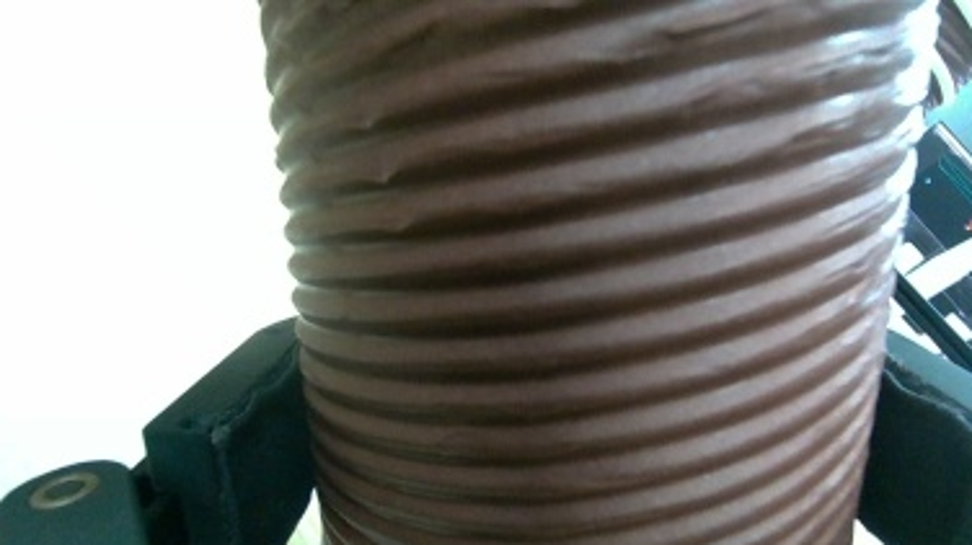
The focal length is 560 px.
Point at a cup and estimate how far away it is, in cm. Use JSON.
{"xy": [593, 311], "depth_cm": 4.8}
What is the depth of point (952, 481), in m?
0.07
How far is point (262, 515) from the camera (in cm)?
6.9
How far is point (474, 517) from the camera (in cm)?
5.6
